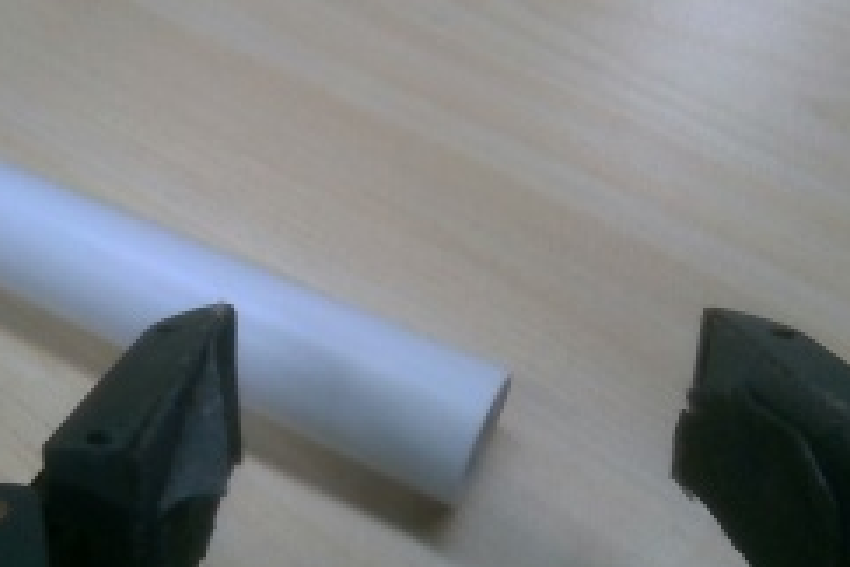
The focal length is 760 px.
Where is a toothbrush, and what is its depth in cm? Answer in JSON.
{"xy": [383, 393], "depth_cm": 13.3}
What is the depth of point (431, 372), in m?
0.134
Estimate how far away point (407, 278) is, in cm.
16.9
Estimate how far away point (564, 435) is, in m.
0.149
